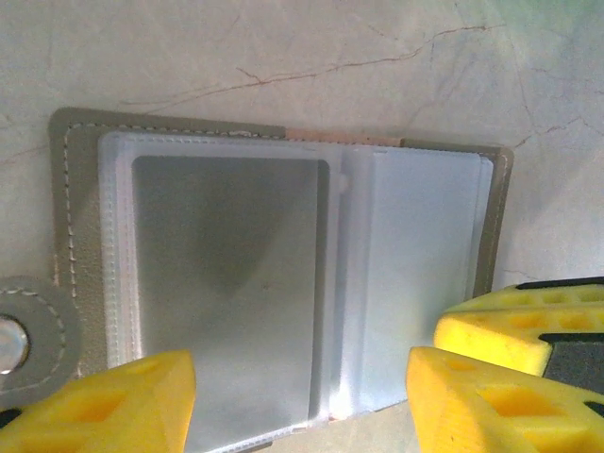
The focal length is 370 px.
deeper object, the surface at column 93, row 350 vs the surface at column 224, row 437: The surface at column 224, row 437
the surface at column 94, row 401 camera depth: 70 millimeters
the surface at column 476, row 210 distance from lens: 150 millimeters
